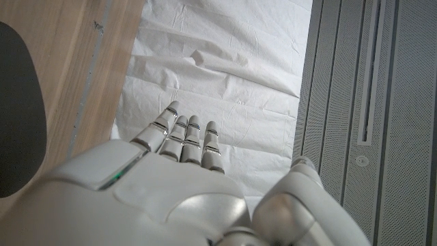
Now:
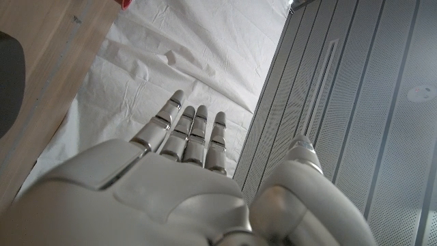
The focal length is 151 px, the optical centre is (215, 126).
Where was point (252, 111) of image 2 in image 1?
[298, 95]
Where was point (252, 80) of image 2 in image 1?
[290, 59]
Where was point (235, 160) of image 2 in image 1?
[289, 155]
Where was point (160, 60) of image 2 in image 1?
[187, 63]
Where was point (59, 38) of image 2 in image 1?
[82, 49]
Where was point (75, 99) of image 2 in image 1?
[114, 124]
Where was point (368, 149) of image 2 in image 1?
out of view
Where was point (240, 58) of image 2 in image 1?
[271, 38]
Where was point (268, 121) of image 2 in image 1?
[311, 106]
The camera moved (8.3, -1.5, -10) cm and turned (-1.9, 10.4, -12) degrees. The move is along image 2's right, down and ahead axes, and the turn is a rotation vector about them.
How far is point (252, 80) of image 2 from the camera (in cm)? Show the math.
In image 1: (290, 59)
Lens distortion: small, but non-square pixels can throw off triangulation
Estimated depth: about 101.4 cm
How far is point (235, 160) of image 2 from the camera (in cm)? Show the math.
In image 1: (289, 155)
Lens distortion: small
Without the rotation = (289, 155) rotated by (1.9, -10.4, 12) degrees = (251, 159)
Shift in x = 251 - 235 = 16 px
Pixels from centre = 251 - 215 = 36 px
Depth = (focal length * move right - pixels from centre * move ahead) / shift = (151 * 8.3 - 36 * (-10)) / 16 = (1253.3 - (-360)) / 16 = 1613.3 / 16 = 100.8 cm
